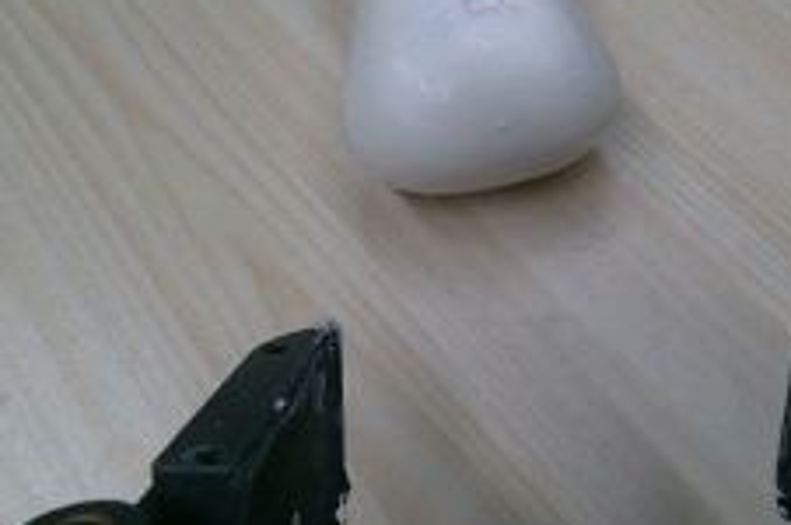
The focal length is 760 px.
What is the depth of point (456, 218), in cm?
15.2
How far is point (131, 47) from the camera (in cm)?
17.2
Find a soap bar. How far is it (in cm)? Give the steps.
Position in the image: (474, 50)
Opposite edges: (351, 53), (594, 22)
Span in pixels = √((594 − 351)² + (53 − 22)²) = 245 px
Real span ≈ 4.5 cm
Depth = focal length × real span ÷ span in pixels = 760 × 4.5 ÷ 245 = 14.0 cm
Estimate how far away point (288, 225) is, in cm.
15.2
